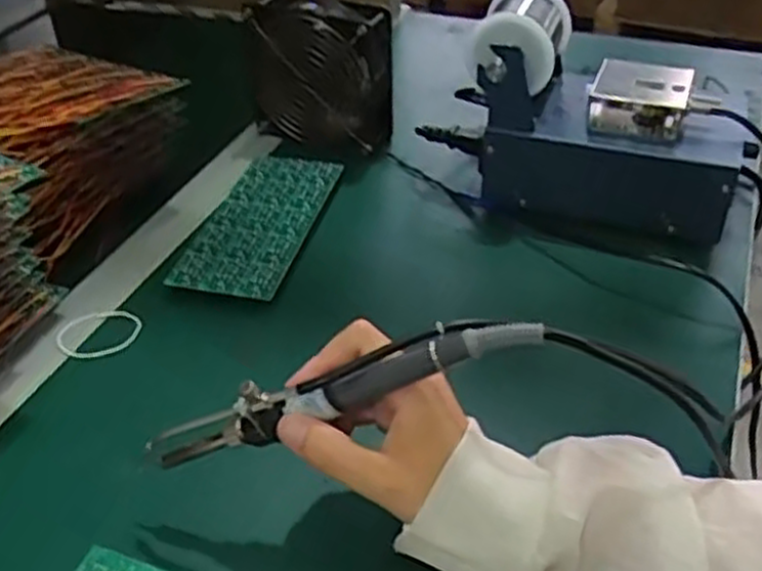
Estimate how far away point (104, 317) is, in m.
0.524
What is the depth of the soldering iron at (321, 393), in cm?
36.6
